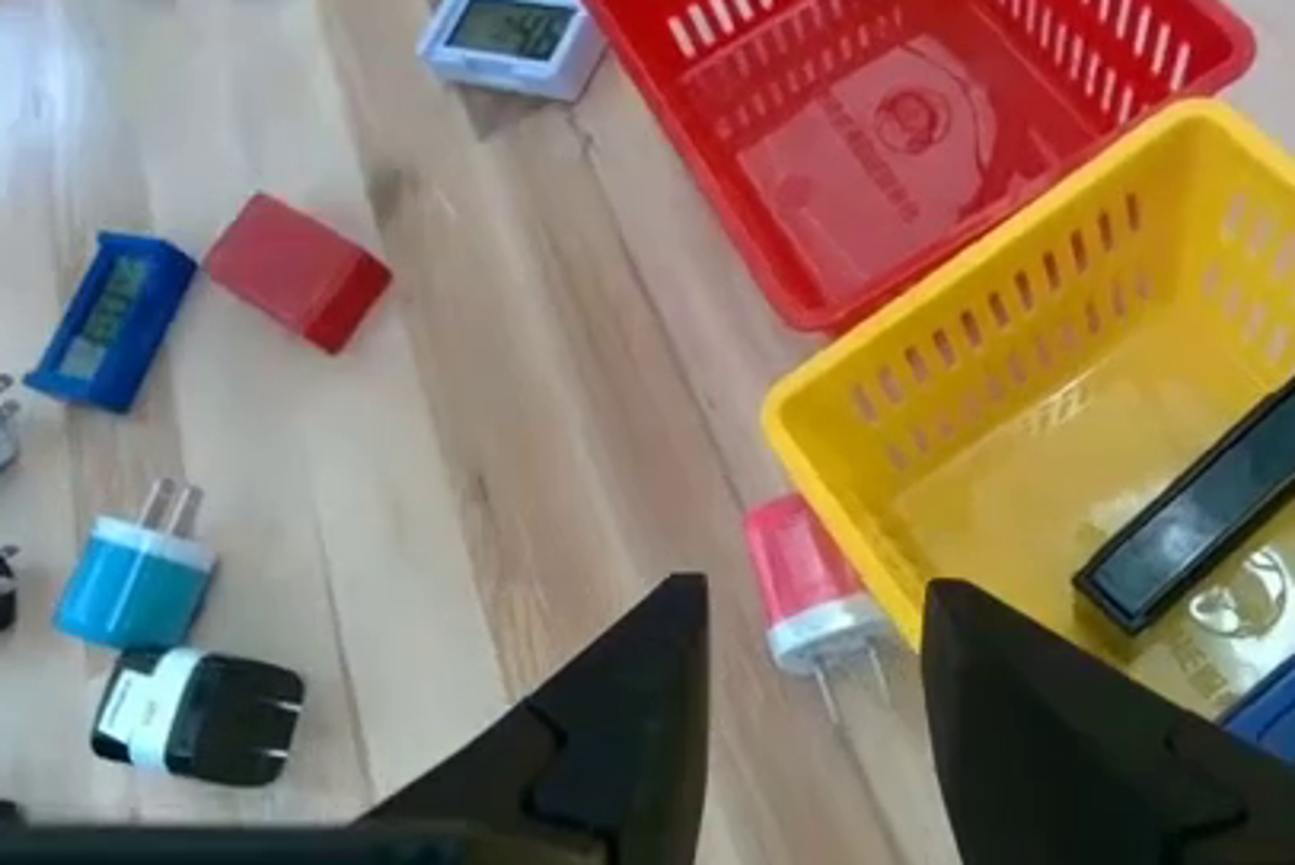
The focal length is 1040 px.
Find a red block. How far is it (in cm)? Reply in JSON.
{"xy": [285, 260], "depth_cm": 33.9}
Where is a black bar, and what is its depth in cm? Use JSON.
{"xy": [1283, 442], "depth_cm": 20.4}
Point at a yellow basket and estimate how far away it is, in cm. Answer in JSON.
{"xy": [987, 426], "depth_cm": 25.2}
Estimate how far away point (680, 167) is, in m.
0.321
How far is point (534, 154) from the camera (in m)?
0.343
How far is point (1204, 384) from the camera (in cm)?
24.4
